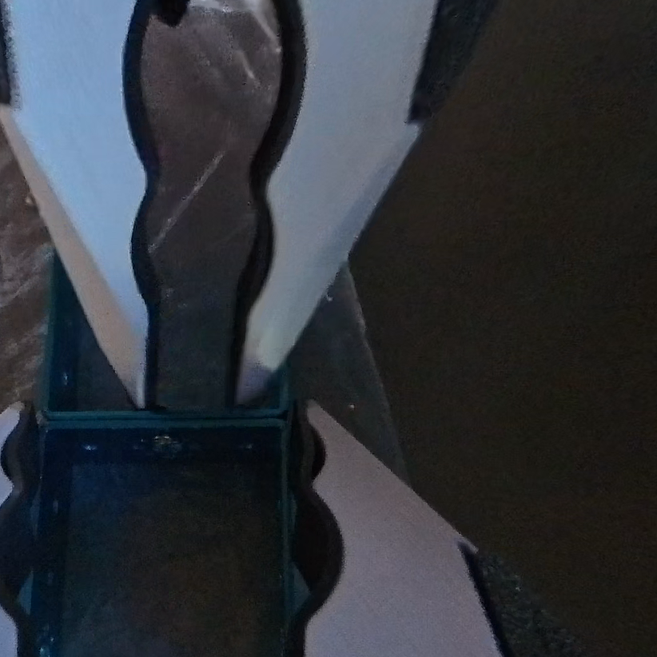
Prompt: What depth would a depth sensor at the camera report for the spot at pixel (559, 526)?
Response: about 16.3 cm

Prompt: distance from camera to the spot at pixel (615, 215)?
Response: about 20.9 cm

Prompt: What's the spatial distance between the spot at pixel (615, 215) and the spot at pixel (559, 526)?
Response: about 9.0 cm

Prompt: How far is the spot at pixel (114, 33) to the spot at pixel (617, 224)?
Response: about 14.9 cm

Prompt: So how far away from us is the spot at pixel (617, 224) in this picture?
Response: about 20.8 cm

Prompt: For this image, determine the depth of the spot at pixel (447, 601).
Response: about 8.4 cm

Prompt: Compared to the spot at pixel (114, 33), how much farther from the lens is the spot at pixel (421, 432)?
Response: about 6.5 cm

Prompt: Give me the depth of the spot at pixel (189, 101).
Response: about 21.6 cm

